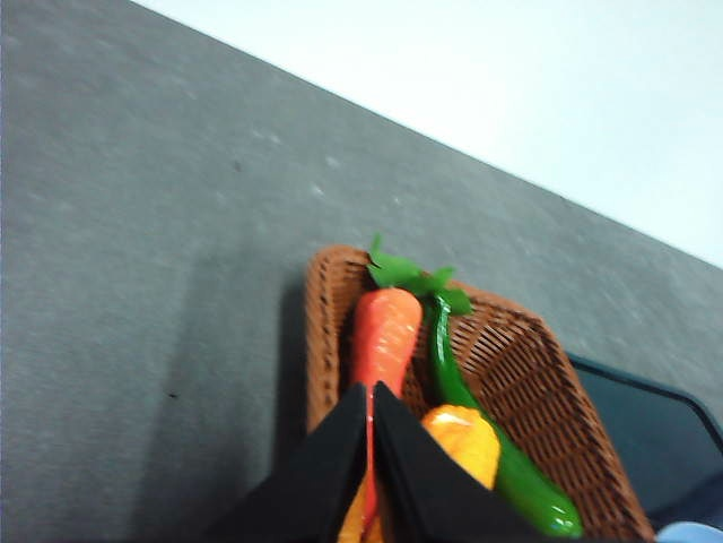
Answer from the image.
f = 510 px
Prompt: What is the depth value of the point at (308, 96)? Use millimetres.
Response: 677

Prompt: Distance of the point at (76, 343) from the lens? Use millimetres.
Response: 272

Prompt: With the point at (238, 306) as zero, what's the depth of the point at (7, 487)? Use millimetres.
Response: -135

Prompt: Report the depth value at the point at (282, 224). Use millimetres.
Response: 439

